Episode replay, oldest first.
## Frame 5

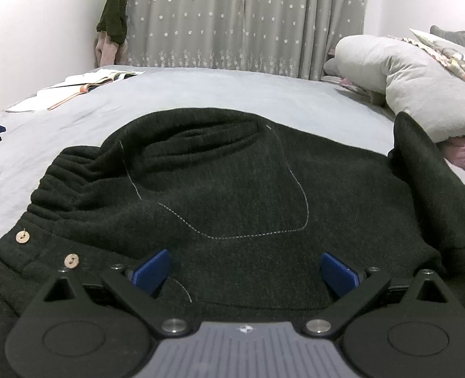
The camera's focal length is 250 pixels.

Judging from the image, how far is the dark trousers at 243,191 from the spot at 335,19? 240.3 centimetres
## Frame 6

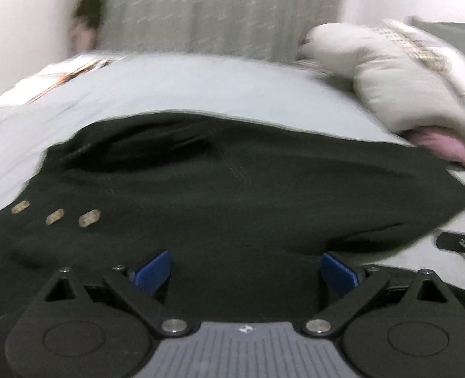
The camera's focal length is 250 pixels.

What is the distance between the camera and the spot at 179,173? 23.8 centimetres
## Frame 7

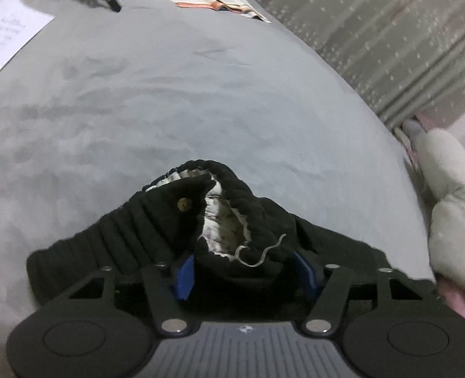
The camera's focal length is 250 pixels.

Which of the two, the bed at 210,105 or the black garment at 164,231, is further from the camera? The bed
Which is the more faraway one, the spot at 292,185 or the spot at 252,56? The spot at 252,56
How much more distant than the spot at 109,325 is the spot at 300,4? 160.7 centimetres
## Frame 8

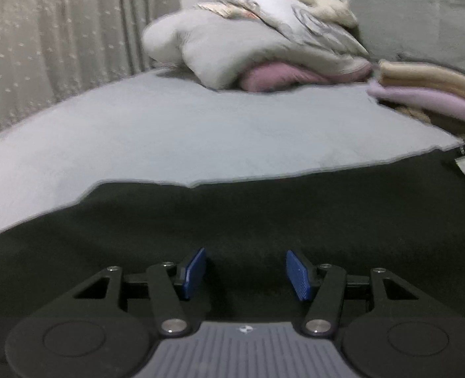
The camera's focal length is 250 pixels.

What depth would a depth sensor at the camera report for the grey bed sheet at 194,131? 45.2 centimetres
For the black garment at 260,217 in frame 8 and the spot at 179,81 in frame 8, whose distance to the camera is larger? The spot at 179,81 in frame 8
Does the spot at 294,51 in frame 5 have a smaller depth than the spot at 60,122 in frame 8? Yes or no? No
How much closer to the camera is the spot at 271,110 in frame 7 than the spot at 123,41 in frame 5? 135.5 centimetres
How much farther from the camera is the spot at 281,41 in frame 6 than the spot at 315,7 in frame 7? 31.4 centimetres
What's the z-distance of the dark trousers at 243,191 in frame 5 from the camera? 19.6 centimetres
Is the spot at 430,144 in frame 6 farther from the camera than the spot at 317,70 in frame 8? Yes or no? No
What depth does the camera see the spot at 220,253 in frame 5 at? 15.7 centimetres
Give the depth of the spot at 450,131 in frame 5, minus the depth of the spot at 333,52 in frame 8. -26.2 centimetres
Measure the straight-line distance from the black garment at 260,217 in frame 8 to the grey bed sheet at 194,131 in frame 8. 31.5 centimetres
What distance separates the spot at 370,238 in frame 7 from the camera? 36.4 centimetres
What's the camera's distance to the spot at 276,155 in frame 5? 22.6 centimetres
